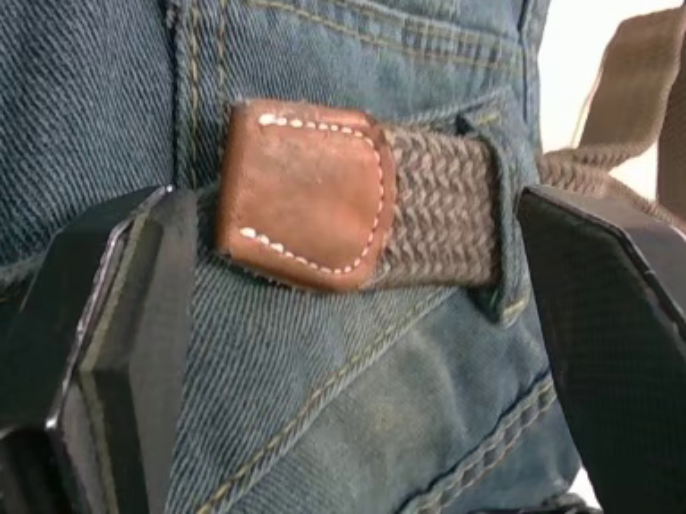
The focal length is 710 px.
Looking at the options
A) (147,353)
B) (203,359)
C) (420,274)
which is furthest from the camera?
(420,274)

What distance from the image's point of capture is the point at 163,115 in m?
0.099

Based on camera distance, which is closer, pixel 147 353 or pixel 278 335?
pixel 147 353

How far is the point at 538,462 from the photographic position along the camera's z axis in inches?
7.40

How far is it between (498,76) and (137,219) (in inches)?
5.84

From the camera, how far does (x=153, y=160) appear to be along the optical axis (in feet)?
0.320

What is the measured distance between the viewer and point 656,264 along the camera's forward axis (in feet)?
0.233

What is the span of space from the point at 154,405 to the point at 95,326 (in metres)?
0.012

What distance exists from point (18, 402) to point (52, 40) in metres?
0.049

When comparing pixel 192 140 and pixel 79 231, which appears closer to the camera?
pixel 79 231

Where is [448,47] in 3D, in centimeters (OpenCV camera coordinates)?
(2.6, -5.2, 17.3)

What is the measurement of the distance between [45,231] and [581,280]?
0.063 metres

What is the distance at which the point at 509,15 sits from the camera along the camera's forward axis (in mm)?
212

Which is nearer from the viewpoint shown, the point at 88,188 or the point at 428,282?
the point at 88,188

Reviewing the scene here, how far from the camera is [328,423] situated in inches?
4.57

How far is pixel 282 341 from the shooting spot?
11.0cm

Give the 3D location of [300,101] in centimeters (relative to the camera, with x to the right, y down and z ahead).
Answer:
(-0.7, -2.7, 12.0)

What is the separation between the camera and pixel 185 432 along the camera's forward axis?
0.094m

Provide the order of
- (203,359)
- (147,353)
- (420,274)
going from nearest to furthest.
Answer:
(147,353)
(203,359)
(420,274)

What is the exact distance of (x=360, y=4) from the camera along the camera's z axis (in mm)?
141

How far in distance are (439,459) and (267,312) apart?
0.056 meters

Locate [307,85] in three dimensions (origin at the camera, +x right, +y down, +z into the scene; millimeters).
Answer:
(-7, -31, 126)

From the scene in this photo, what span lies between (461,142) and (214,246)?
0.216 feet
